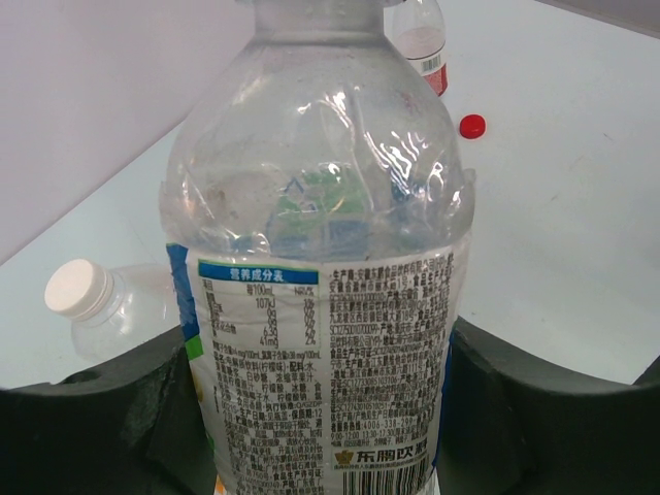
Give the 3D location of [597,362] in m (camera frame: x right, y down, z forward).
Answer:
(0.245, 0.104, 0.370)

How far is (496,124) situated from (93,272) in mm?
483

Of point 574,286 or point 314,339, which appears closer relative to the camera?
point 314,339

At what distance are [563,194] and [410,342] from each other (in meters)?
0.45

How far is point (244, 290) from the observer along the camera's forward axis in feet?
0.24

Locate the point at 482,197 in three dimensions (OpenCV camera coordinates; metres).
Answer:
(0.176, -0.063, 0.477)

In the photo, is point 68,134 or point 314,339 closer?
point 314,339

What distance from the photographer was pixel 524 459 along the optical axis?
0.206ft

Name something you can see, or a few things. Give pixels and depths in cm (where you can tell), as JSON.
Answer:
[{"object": "clear bottle", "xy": [319, 205]}, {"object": "loose red cap", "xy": [472, 126], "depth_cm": 51.5}, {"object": "red-labelled bottle", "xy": [418, 41], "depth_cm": 47.3}]

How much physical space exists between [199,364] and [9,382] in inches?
24.88

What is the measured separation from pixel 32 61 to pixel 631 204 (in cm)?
74.4

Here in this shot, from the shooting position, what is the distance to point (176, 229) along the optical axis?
0.08m

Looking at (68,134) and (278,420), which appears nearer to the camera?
(278,420)

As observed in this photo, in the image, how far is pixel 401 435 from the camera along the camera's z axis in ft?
0.28

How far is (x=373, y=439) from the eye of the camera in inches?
3.35

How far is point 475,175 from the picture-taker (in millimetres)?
489

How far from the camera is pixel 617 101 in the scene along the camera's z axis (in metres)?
0.49

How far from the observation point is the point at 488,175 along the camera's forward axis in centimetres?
48.8
